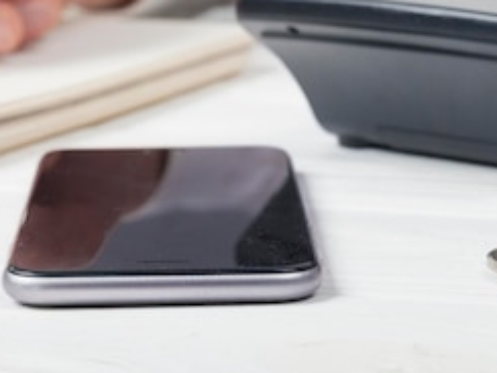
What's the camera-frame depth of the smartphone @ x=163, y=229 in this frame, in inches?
Estimated at 23.4in.
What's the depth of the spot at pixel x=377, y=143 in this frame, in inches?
Estimated at 27.9in.
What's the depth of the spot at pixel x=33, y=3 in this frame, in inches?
Estimated at 33.2in.
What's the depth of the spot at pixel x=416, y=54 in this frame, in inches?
Estimated at 26.0in.
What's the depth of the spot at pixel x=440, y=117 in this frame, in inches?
Estimated at 26.7in.
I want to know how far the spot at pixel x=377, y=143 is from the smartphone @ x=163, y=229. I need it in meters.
Somewhere around 0.125m.
